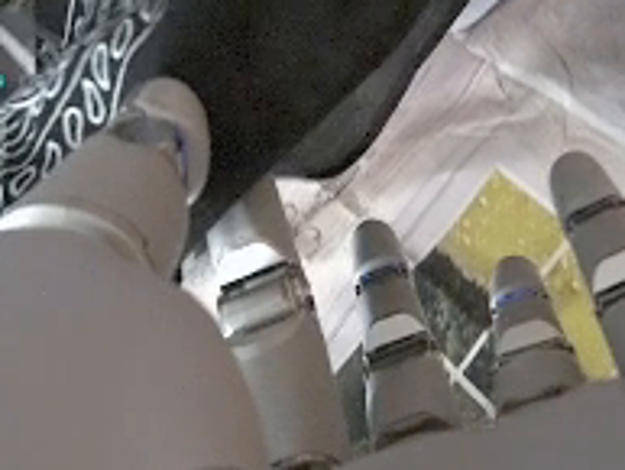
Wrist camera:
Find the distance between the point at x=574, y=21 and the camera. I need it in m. Looks like 0.555 metres.
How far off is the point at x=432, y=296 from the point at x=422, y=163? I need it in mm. My estimate is 103 millimetres.
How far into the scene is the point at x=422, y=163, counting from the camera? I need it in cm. Approximately 57.6 centimetres.
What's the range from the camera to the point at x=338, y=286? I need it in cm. 57.5 centimetres or so.
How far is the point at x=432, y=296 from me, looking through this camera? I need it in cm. Estimated at 53.4 centimetres.
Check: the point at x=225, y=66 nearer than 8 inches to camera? yes
